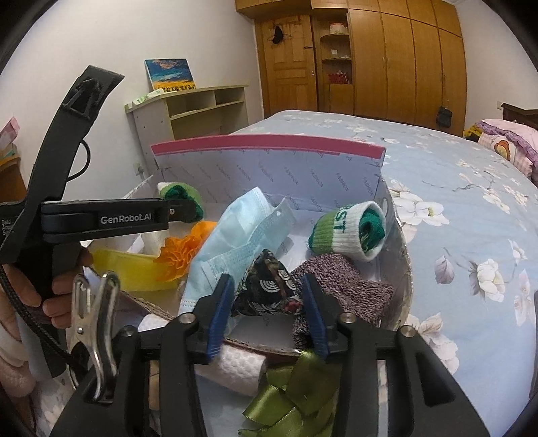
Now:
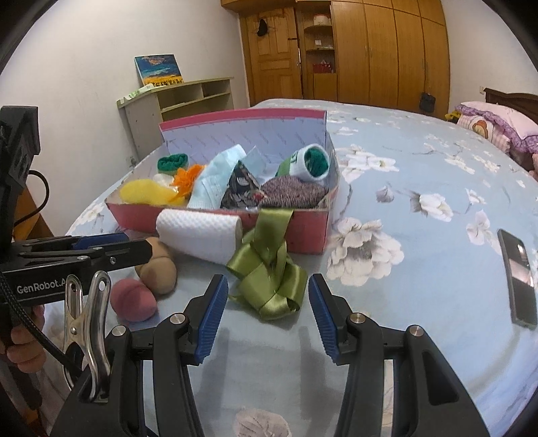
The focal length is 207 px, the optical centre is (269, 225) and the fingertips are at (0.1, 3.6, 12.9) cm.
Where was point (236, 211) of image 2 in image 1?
[261, 348]
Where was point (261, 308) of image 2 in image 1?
out of view
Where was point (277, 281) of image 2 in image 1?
[315, 429]
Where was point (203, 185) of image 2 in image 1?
[203, 273]
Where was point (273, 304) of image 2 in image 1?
out of view
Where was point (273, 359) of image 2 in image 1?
out of view
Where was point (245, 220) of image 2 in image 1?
[273, 358]
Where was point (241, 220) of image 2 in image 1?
[268, 358]
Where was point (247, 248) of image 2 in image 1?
[275, 391]
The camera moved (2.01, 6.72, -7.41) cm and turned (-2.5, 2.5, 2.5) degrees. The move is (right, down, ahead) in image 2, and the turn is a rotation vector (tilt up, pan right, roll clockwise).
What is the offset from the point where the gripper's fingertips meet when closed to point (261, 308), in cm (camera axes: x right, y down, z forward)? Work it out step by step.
In image 1: out of view, so can't triangulate
Depth: about 14.2 cm
Right of the camera: about -0.6 cm
Down from the camera: about 6.0 cm
Offset = (right, down, depth) - fingertips = (-0.6, 6.0, 14.2) - (0.1, 3.6, 12.9) = (-0.7, 2.4, 1.3) cm
If I closed now, would that point be between the fingertips? no
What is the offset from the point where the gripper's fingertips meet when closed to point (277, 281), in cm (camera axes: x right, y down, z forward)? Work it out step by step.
In image 1: (315, 429)
Lens distortion: too large to triangulate
Depth: about 15.2 cm
Right of the camera = (x - centre x) * depth / focal length = (277 - 269) * 15.2 / 207 = 0.6 cm
Down from the camera = (y - centre y) * depth / focal length = (281 - 225) * 15.2 / 207 = 4.1 cm
Offset = (right, down, depth) - fingertips = (0.6, 4.1, 15.2) - (0.1, 3.6, 12.9) = (0.5, 0.5, 2.3) cm
If I closed now, would that point be between the fingertips? no
